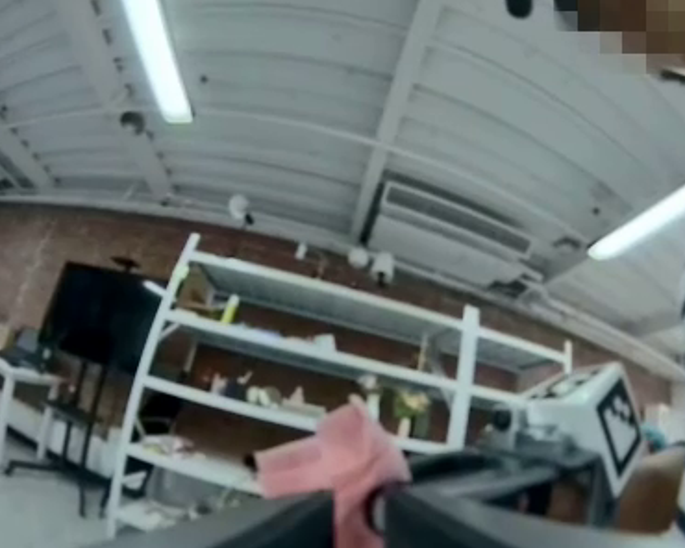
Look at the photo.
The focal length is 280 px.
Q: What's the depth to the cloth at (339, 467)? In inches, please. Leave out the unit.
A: 4
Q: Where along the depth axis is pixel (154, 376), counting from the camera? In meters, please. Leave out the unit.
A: 1.41
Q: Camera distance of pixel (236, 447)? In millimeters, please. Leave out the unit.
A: 1726
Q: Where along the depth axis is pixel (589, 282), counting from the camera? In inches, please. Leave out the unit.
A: 91
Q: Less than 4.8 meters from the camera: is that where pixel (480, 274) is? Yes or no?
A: yes
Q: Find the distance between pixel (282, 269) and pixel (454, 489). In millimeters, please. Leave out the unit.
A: 2450
